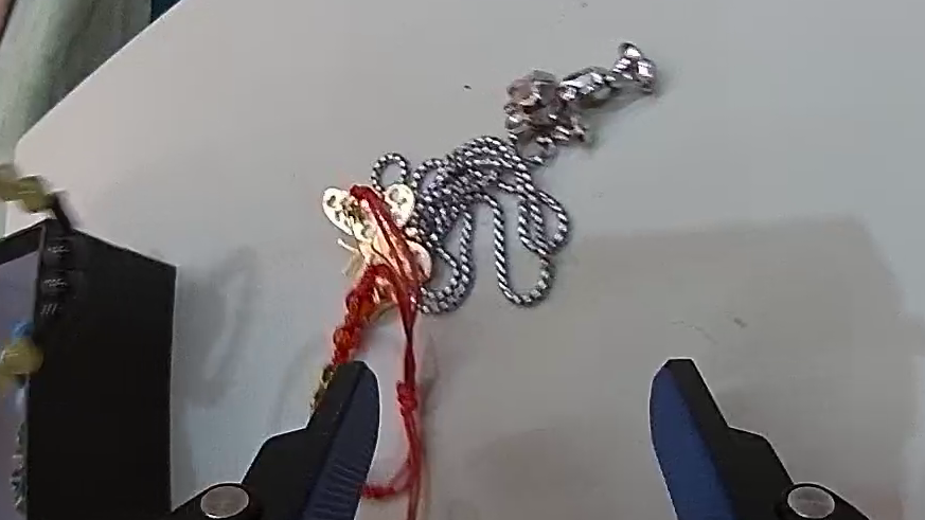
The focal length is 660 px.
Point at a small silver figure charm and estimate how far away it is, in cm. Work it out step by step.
Pixel: (547, 110)
Edge pixels: (507, 132), (651, 61)
Size in pixels = √((651 - 507)² + (132 - 61)²) = 161 px
Real size ≈ 4.2 cm
Depth = focal length · real size / size in pixels = 660 · 4.2 / 161 = 17.2 cm
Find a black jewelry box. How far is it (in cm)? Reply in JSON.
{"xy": [87, 416], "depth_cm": 17.0}
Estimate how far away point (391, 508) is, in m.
0.16
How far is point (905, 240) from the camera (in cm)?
12.5
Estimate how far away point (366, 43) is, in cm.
21.4
